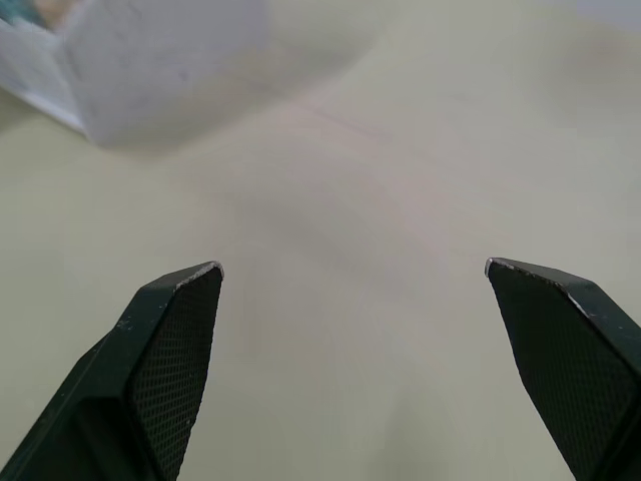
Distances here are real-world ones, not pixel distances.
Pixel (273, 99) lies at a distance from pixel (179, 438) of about 27.5cm.
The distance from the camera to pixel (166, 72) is 28.3cm.
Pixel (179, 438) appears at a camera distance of 7.1cm.
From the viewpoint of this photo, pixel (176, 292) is 7.3cm away.
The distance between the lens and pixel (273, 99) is 30.6cm.
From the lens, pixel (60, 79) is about 22.4cm away.
